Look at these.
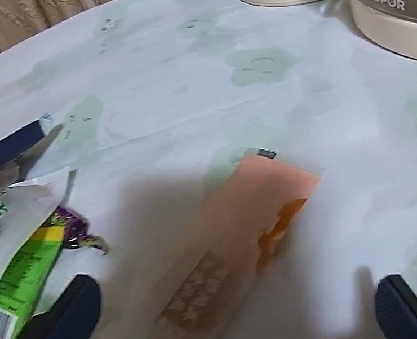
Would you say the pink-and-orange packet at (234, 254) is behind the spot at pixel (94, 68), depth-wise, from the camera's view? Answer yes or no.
no
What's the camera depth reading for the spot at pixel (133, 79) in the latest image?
28.9 centimetres
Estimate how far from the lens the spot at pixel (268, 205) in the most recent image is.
14.9 centimetres
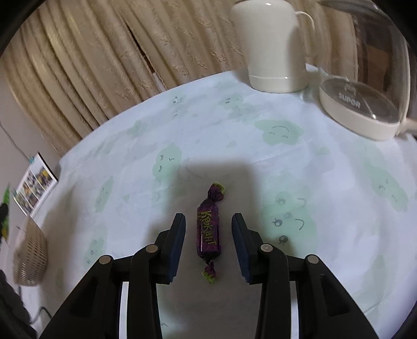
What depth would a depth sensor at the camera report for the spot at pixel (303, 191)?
12.1 centimetres
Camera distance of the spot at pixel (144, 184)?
19.7 centimetres
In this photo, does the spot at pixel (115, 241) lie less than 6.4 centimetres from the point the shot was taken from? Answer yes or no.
no
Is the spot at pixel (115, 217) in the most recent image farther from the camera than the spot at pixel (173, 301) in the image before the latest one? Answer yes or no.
yes
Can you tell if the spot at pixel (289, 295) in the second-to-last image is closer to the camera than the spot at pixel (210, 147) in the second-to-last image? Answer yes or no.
yes
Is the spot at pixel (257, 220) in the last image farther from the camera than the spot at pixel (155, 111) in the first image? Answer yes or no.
no
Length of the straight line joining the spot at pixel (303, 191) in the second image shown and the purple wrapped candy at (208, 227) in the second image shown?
8.6 centimetres
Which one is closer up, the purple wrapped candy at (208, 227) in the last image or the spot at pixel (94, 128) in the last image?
the purple wrapped candy at (208, 227) in the last image
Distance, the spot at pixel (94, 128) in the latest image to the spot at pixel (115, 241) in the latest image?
96.9 centimetres
